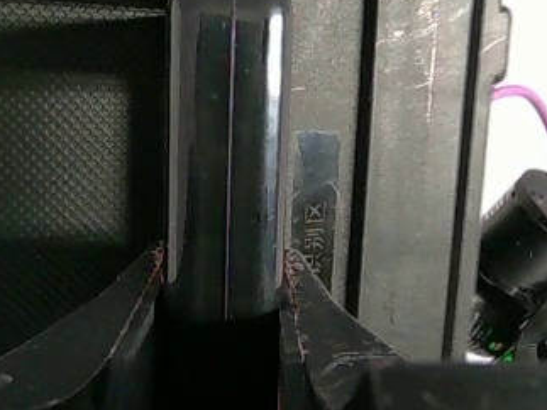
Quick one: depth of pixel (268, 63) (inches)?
4.2 inches
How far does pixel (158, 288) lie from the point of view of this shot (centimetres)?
11.6 centimetres
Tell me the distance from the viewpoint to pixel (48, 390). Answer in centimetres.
7.1 centimetres
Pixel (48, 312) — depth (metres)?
0.147 metres
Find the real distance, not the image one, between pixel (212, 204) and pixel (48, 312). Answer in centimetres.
6.0 centimetres
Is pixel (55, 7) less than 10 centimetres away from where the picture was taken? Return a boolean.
false
